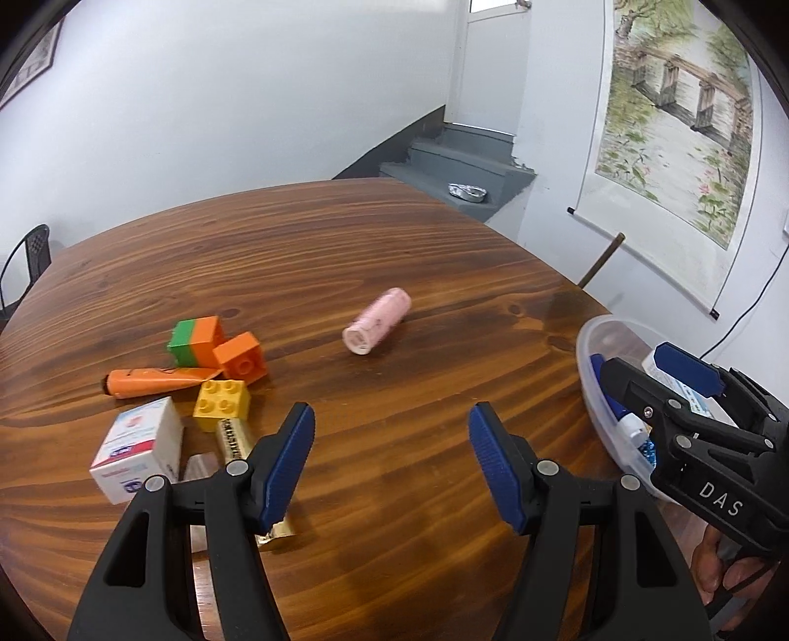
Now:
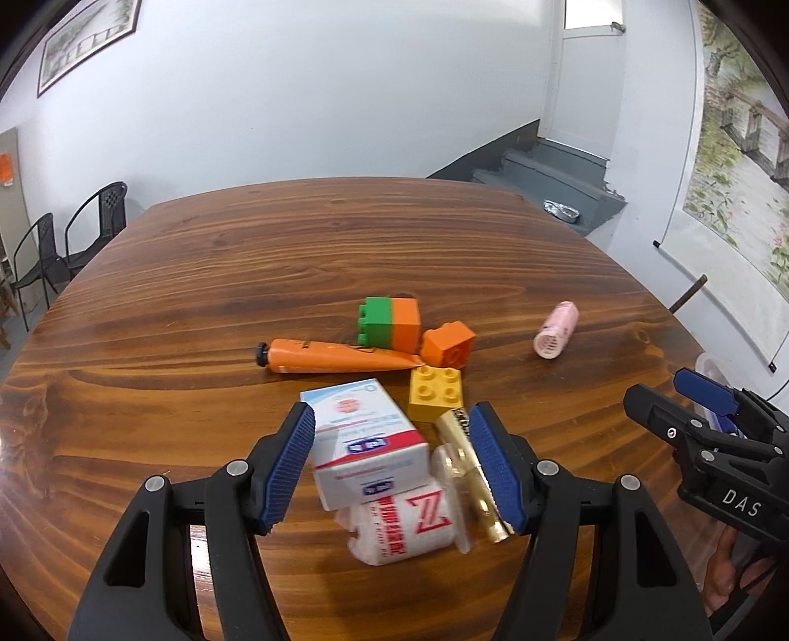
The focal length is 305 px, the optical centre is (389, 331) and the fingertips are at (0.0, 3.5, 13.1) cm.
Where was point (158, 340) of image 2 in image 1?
[52, 383]
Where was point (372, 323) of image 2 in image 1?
[174, 346]
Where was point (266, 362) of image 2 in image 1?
[108, 391]
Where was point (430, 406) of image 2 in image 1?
[208, 417]
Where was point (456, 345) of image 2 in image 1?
[240, 357]
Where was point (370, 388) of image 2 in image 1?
[158, 405]
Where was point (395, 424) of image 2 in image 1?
[146, 435]
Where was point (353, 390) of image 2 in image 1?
[147, 408]
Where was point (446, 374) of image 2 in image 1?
[225, 387]
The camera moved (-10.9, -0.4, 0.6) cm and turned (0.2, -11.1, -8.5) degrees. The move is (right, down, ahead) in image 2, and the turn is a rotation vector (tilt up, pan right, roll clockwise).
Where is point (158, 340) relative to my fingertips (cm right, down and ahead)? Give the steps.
In image 1: (52, 383)
Lens distortion: too large to triangulate
Estimated depth ≈ 21.6 cm
Right of the camera ≈ -20.9 cm
Down from the camera ≈ 0.9 cm
From the fingertips = (right, down, depth) - fingertips = (-20.9, 0.9, 21.6) - (0.0, 3.5, 13.1) = (-20.9, -2.6, 8.5) cm
If I closed now, would that point be between the fingertips? no
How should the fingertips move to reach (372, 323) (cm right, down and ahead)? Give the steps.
In image 1: (174, 346)
Lens distortion: too large to triangulate
Estimated depth ≈ 20.6 cm
Right of the camera = (x - centre x) · depth / focal length = (372 - 389) · 20.6 / 305 = -1.1 cm
Down from the camera = (y - centre y) · depth / focal length = (323 - 331) · 20.6 / 305 = -0.5 cm
From the fingertips = (right, down, depth) - fingertips = (-1.1, -0.5, 20.6) - (0.0, 3.5, 13.1) = (-1.1, -4.0, 7.5) cm
If I closed now, would that point be between the fingertips? no
